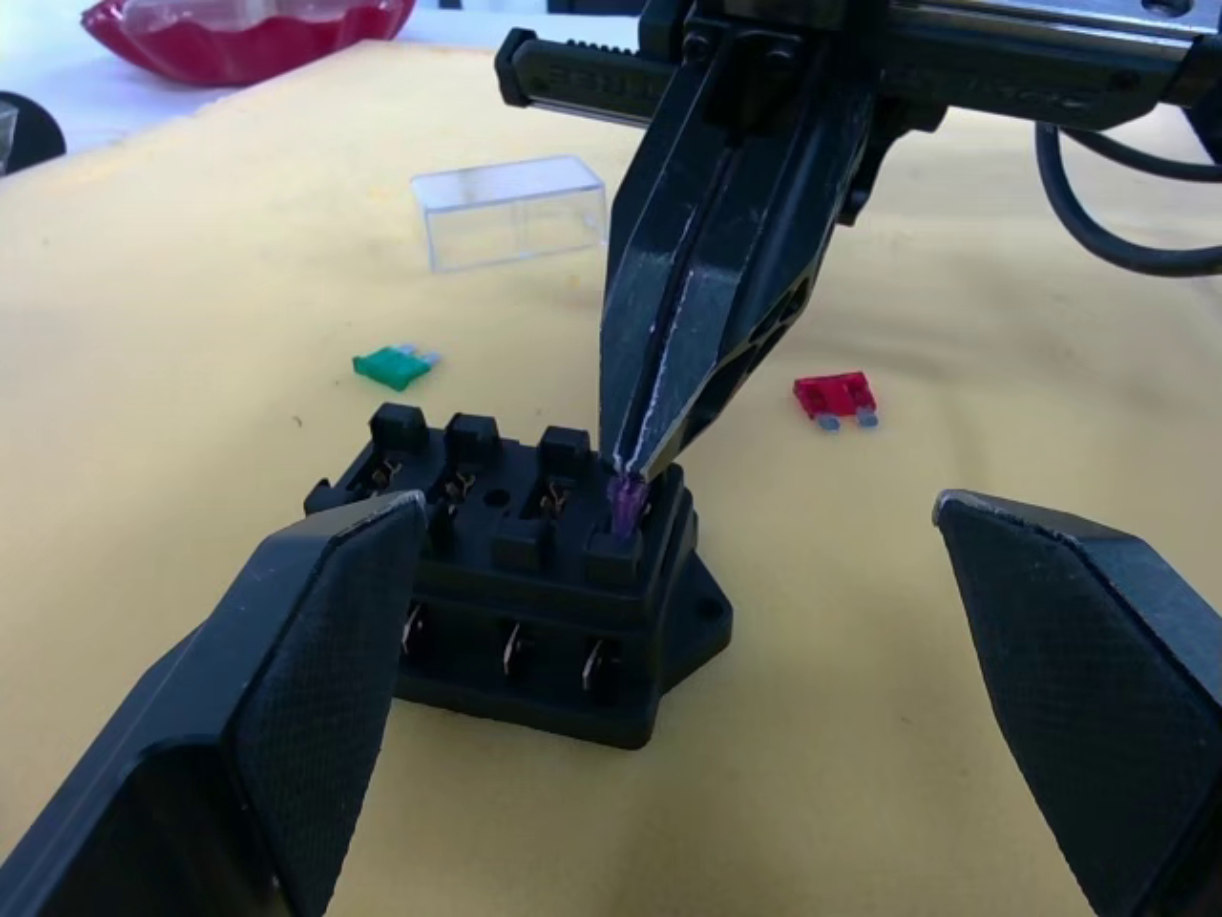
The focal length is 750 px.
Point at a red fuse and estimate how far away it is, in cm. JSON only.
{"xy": [829, 400], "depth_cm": 20.4}
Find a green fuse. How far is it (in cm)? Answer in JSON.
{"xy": [396, 367], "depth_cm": 22.4}
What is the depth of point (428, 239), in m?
0.27
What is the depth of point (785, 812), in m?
0.12
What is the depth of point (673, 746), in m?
0.13
